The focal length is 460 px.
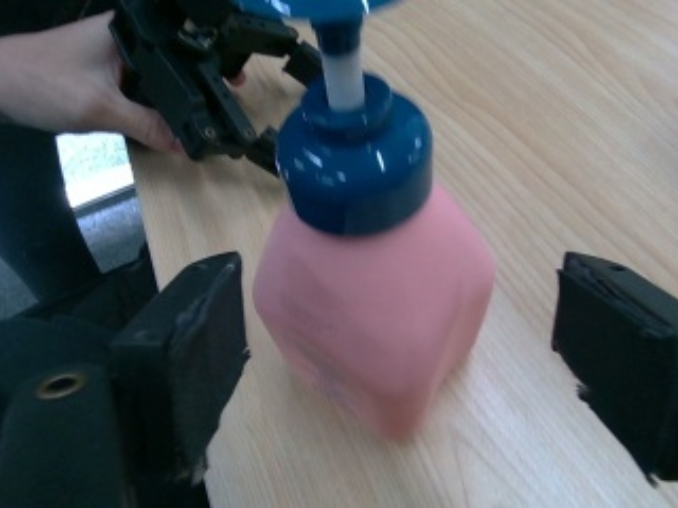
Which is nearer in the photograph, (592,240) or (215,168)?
(592,240)

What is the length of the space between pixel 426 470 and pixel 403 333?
3.42 inches

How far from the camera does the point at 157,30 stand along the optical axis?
23.4cm

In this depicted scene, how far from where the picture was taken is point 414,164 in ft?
0.336

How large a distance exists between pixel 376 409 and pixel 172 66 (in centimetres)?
18.9

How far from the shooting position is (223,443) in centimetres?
19.9

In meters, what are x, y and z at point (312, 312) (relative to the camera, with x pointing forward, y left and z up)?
(0.129, 0.007, -0.016)

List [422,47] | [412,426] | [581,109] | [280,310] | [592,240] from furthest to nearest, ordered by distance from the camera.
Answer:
[422,47], [581,109], [592,240], [412,426], [280,310]

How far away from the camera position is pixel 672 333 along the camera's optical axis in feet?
0.216

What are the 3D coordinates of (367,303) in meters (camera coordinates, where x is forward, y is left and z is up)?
(0.121, -0.008, -0.013)

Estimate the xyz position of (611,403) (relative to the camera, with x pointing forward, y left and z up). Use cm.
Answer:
(8.0, -4.9, -2.7)

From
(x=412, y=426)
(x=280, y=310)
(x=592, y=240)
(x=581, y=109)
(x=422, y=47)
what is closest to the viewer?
(x=280, y=310)

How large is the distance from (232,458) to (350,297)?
0.116 metres

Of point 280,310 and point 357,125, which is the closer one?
point 357,125

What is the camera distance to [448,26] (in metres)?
0.365

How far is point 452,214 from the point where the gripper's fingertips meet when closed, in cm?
3.1

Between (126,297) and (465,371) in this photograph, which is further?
(126,297)

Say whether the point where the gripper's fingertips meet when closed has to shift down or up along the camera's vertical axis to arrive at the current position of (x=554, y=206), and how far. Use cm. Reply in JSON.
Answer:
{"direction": "up", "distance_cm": 3.2}

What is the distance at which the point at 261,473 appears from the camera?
0.190 meters

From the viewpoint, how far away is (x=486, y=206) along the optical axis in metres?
0.253

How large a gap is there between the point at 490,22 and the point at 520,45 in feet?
0.133

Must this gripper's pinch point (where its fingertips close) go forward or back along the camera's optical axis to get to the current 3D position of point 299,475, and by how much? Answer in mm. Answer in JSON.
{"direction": "forward", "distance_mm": 75}

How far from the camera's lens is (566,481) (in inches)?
6.73

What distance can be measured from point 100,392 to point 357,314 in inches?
2.77

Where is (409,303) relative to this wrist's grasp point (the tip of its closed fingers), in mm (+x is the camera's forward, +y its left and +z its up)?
(11, -5, -7)

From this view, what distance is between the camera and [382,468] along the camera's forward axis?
183mm
